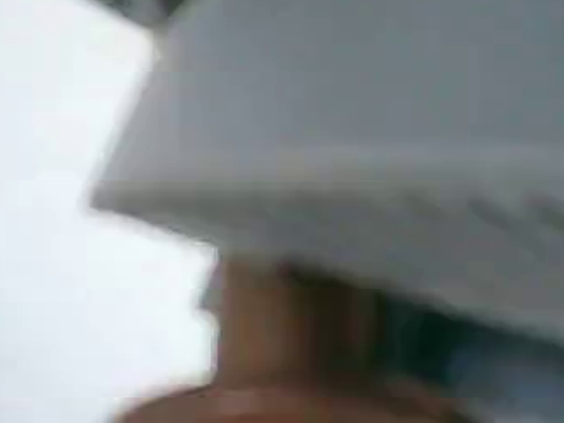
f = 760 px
(1) The spot at (141, 384) to the spot at (107, 406), how far? I need it in centimeters.
Solution: 1.3 centimeters
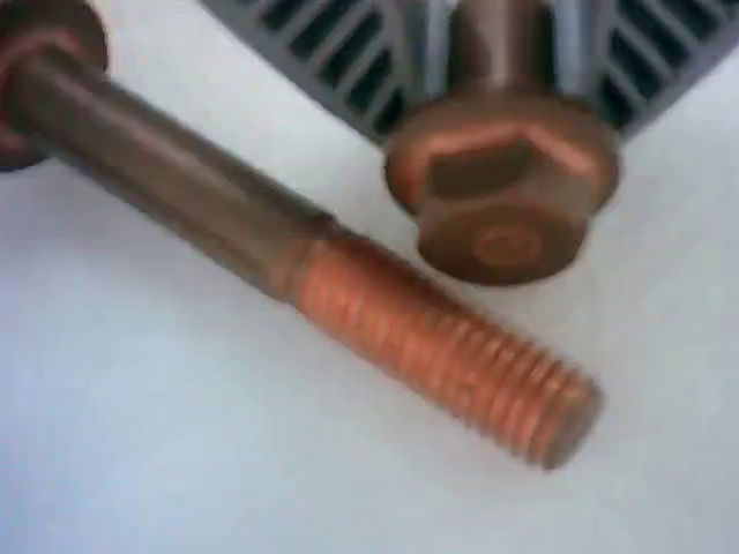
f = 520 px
(2) The spot at (92, 230) to the spot at (34, 260), how far? I need it in centimeters.
Solution: 1.7 centimeters
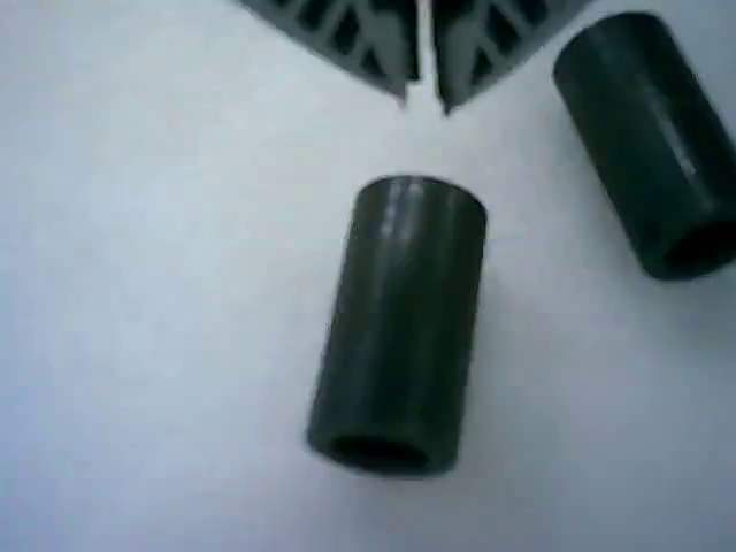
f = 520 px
(3) The spot at (436, 499) to the spot at (713, 507), how far? I need it in centimeters.
Solution: 12.5 centimeters
